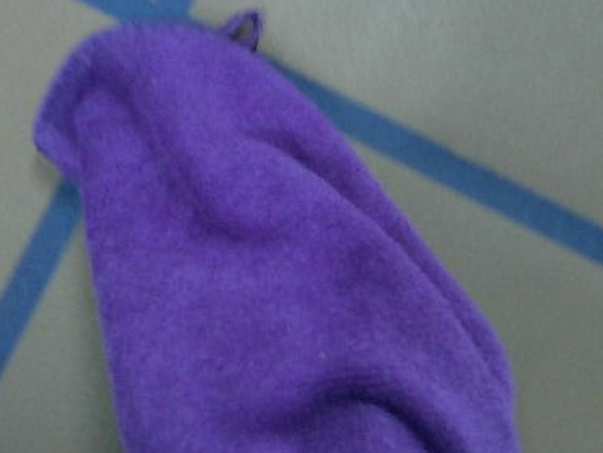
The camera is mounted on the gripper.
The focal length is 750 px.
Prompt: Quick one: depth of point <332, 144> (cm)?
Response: 20.1 cm.

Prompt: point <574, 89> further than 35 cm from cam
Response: No.

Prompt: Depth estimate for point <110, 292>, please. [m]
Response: 0.190 m.

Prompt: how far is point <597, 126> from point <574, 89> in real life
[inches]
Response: 0.5 in.

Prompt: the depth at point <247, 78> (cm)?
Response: 20.1 cm.

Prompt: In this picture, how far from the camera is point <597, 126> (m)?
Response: 0.216 m.

